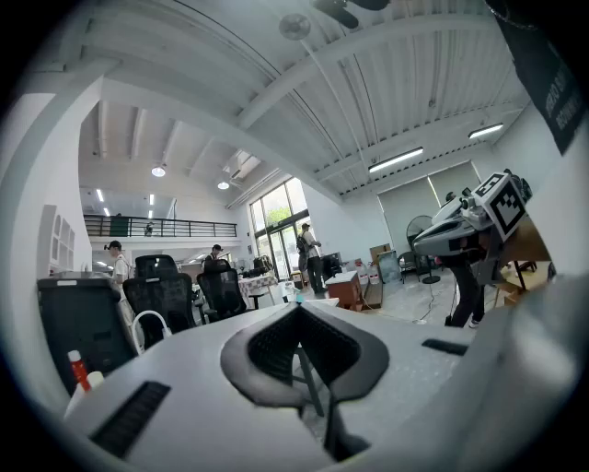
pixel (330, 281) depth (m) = 2.21
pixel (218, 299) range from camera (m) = 1.47
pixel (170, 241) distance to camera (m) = 4.83
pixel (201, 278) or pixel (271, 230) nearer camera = pixel (201, 278)
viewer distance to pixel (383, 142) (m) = 2.14
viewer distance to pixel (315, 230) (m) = 5.16
